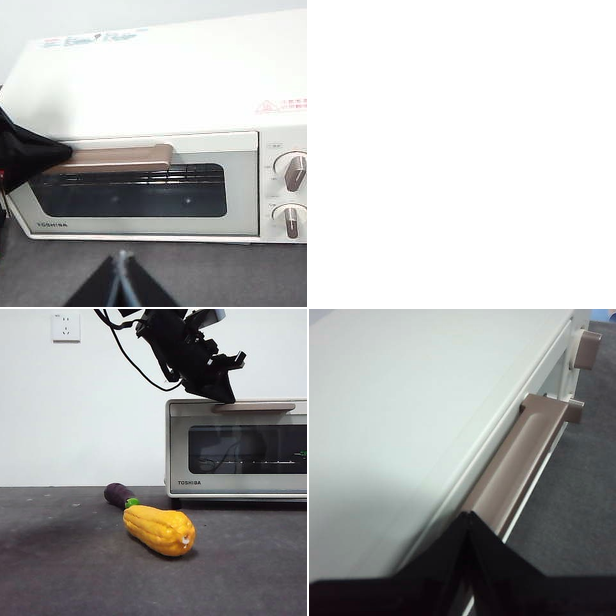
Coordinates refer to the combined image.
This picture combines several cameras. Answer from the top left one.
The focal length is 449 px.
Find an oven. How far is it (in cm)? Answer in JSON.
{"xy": [196, 80], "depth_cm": 47.0}
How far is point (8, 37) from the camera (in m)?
0.852
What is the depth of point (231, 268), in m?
0.540
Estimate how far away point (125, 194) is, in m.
0.508
